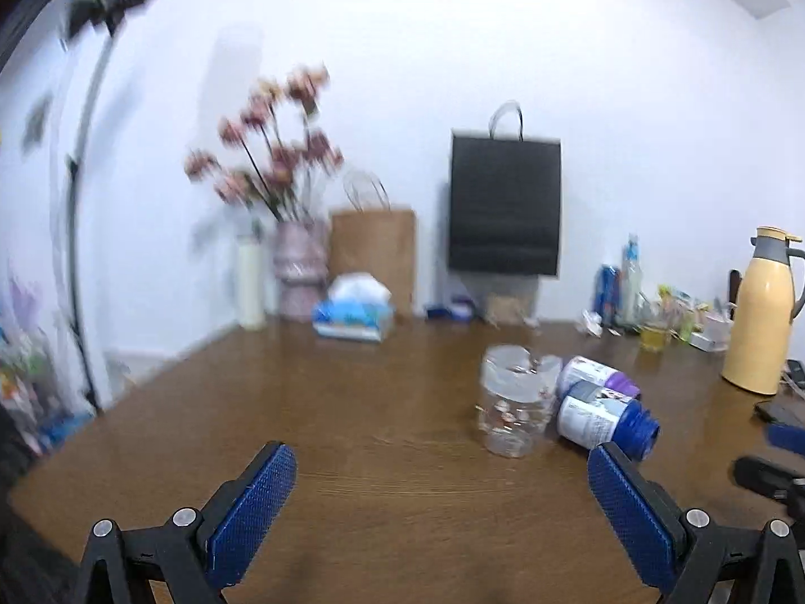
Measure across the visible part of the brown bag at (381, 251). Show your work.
True span ≈ 20.3 cm
Edges: (329, 248), (414, 254)
Apparent span = sqrt((414 - 329)^2 + (254 - 248)^2) = 85 px
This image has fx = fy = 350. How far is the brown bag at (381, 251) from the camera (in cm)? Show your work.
Depth = focal length * true span / apparent span = 350 * 20.3 / 85 = 83.6 cm
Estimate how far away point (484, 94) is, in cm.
72.1
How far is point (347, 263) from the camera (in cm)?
78.1
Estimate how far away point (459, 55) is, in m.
0.679
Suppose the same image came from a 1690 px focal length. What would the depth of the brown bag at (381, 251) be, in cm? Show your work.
Depth = focal length * true span / apparent span = 1690 * 20.3 / 85 = 403.6 cm
